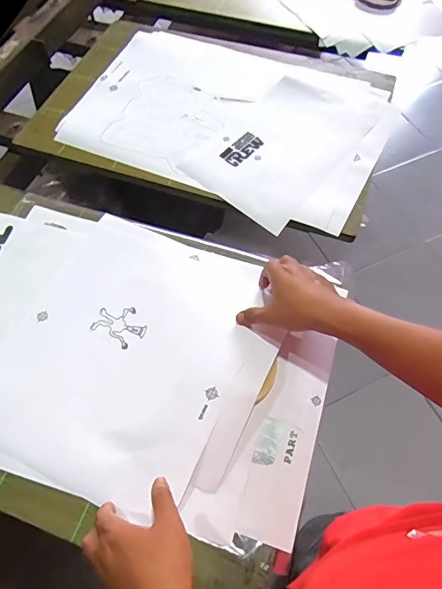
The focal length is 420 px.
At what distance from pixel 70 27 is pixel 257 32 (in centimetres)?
38.6

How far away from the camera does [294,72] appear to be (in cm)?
78.0

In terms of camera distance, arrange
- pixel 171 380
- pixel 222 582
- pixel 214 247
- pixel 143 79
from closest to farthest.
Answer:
pixel 222 582 < pixel 171 380 < pixel 214 247 < pixel 143 79

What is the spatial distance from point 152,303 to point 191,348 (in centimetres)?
8.4

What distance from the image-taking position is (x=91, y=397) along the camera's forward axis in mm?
504

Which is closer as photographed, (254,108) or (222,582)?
(222,582)

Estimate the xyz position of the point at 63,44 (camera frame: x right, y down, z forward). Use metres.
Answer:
(-0.321, -0.508, 0.860)

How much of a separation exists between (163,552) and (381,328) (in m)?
0.288

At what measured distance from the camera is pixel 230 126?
720 mm

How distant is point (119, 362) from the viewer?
525 mm

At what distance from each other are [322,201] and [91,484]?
0.502 meters

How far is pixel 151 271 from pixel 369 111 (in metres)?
0.488

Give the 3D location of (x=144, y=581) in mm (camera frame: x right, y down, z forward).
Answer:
(-60, 226, 333)

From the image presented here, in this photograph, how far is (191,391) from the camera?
50.0cm

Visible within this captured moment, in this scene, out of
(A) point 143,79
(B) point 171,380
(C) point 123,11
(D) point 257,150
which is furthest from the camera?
(C) point 123,11

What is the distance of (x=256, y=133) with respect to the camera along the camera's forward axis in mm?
718

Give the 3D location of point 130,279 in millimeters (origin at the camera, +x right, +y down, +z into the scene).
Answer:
(-124, -21, 579)

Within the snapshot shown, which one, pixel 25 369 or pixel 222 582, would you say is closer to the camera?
pixel 222 582

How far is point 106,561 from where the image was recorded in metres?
0.363

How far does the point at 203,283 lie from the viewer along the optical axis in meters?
0.572

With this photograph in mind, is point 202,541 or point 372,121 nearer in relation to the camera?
point 202,541

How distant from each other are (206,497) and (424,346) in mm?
274

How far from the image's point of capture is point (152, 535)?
1.206 feet
